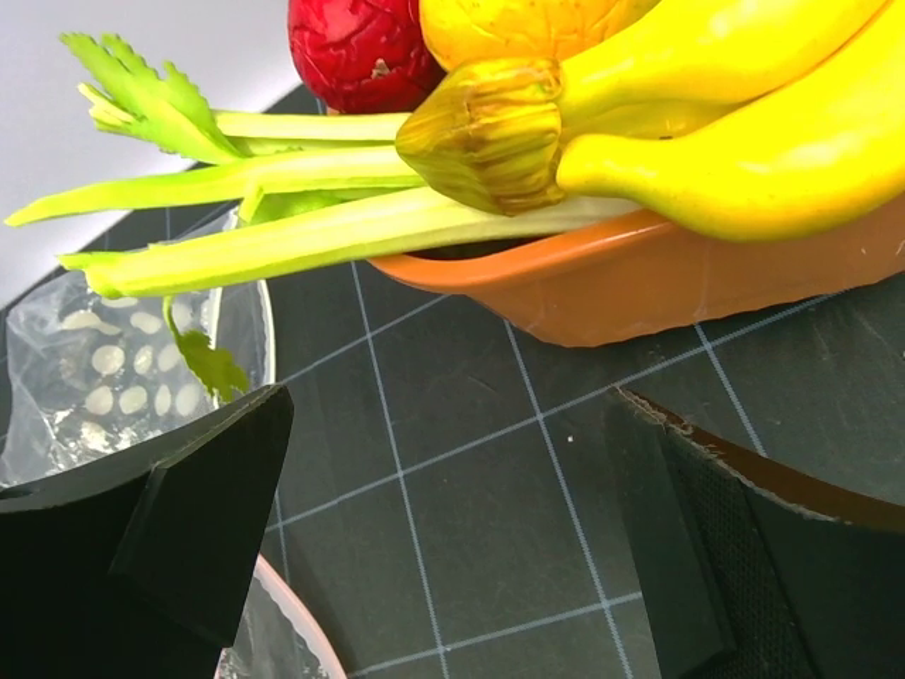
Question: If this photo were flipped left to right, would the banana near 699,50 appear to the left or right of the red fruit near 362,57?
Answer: left

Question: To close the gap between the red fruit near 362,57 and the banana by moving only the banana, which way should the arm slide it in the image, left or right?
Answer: left

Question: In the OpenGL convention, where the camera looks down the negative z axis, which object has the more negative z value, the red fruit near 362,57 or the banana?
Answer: the red fruit

